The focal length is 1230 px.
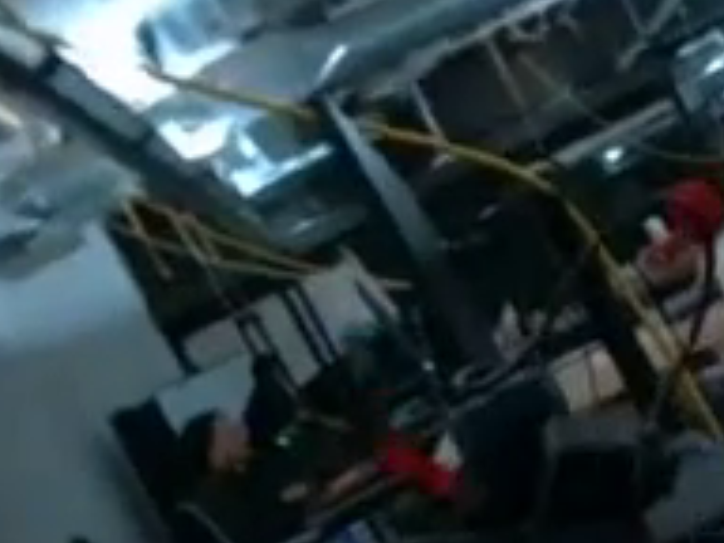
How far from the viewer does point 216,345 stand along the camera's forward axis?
532.0cm

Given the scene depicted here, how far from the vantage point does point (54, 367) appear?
5.219 m

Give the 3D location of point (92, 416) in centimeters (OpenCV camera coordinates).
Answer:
(-104.4, 59.5, 519.6)

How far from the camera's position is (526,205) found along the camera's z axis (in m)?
1.550

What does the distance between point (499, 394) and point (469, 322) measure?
2.292ft

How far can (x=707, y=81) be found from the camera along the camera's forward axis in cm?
537.8

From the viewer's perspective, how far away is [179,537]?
5.132 m

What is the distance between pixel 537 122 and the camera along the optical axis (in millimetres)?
5574

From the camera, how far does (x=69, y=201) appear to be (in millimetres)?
5286

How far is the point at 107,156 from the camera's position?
16.057 feet

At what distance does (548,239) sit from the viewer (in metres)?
1.537

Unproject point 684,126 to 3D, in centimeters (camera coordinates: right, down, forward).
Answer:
(142.1, -64.9, 536.9)

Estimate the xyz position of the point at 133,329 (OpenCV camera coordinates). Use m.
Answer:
(-0.898, 0.256, 5.332)
